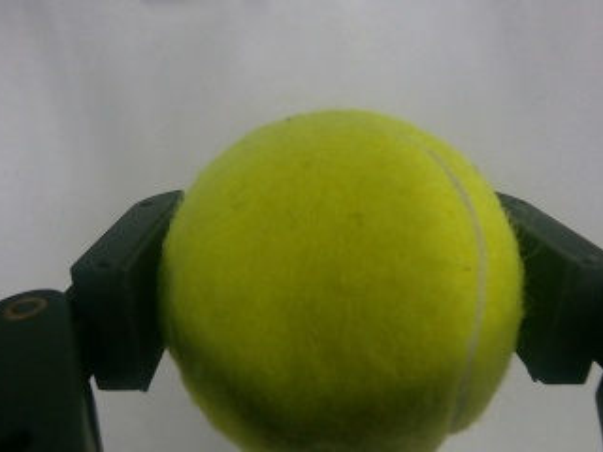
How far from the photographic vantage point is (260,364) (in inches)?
2.46

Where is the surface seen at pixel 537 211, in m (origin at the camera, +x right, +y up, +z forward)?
(0.053, 0.003, 0.093)

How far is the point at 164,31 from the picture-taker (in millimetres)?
195

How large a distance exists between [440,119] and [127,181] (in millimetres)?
151

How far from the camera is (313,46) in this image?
190mm

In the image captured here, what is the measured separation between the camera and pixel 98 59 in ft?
0.647

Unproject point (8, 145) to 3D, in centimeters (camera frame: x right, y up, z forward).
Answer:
(-14.6, 4.0, 20.1)

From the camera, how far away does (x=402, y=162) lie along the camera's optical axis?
0.228 feet

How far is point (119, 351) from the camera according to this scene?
0.246 ft

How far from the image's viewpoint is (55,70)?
0.199 meters

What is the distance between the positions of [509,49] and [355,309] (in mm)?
177

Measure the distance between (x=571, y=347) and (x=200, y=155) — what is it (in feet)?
0.538

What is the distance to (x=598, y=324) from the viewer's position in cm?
7.5

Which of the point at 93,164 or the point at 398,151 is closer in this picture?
the point at 398,151

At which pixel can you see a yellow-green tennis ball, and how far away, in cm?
[342, 283], 6.2 cm

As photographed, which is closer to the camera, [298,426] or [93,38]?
[298,426]

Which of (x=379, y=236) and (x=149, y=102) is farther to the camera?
(x=149, y=102)

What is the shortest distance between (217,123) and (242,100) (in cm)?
1.6
